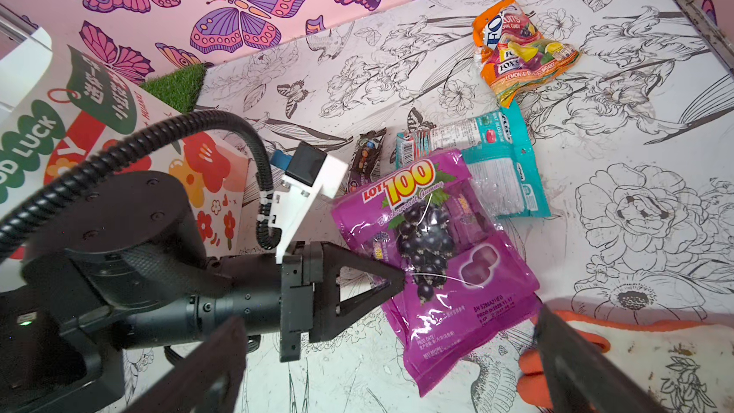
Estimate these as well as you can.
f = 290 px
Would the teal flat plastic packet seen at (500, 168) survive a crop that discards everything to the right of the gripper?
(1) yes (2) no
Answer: 2
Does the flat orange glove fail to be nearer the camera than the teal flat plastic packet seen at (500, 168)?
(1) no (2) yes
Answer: 1
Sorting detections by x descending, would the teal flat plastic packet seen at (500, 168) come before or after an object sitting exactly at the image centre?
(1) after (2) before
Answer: 2
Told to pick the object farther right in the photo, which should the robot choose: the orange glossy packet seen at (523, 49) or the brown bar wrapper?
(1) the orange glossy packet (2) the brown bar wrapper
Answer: 1
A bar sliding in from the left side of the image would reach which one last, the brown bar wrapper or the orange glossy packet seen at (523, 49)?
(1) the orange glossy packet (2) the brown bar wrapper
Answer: 1
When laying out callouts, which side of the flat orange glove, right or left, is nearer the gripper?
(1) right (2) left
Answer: 2
